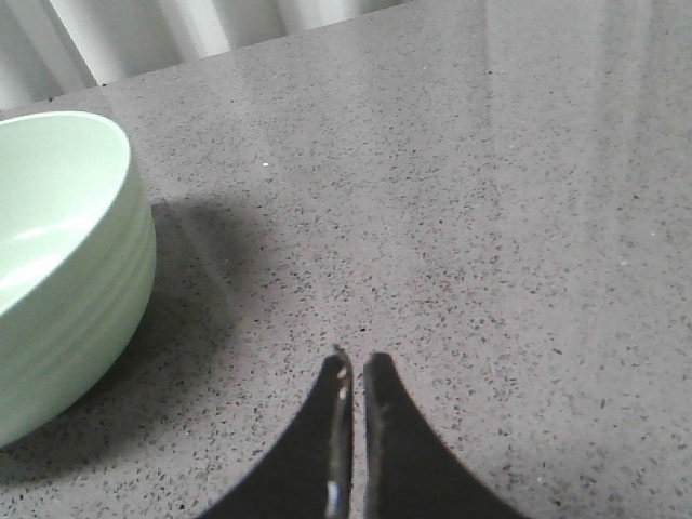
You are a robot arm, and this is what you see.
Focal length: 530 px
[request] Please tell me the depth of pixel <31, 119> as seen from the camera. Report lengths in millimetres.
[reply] The estimated depth of pixel <31, 119> from the camera is 299 millimetres.
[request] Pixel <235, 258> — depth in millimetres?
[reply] In camera coordinates, pixel <235, 258> has a depth of 325 millimetres.
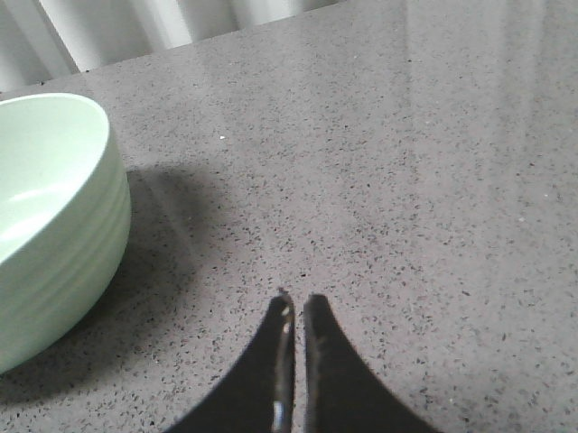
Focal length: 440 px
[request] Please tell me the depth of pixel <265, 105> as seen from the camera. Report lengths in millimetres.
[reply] The estimated depth of pixel <265, 105> from the camera is 423 millimetres.
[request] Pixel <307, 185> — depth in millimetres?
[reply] In camera coordinates, pixel <307, 185> has a depth of 323 millimetres.
